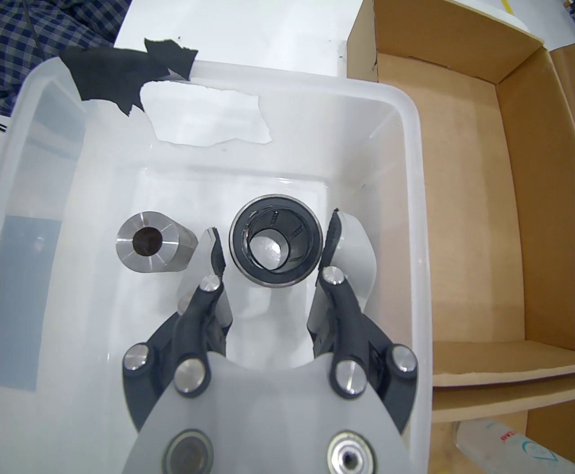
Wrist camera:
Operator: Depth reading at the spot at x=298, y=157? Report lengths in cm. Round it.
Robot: 17
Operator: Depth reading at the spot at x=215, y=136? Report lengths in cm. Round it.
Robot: 17
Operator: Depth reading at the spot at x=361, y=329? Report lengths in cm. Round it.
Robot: 7
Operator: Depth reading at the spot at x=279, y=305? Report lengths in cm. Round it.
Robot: 18
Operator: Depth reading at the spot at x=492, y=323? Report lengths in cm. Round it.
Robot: 19
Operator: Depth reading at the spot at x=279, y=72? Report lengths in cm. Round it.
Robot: 10
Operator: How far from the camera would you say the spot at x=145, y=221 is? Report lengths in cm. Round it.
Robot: 13
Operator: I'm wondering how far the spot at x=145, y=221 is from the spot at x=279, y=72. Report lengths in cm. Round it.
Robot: 11
